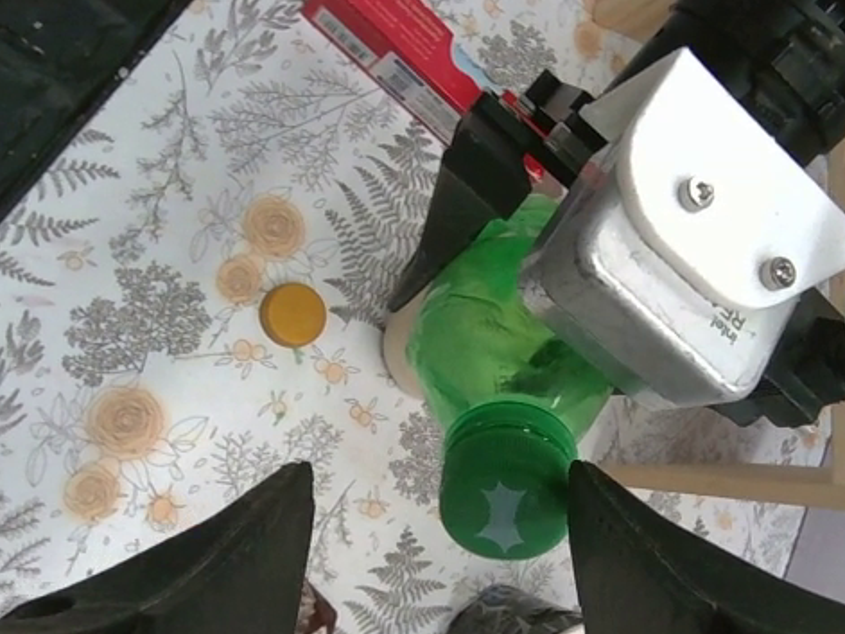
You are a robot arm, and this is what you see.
From the camera's view, the green bottle is located, with respect to the hand, on the right.
From the jaws, the green cap at [510, 451] is off to the right as seen in the photo.
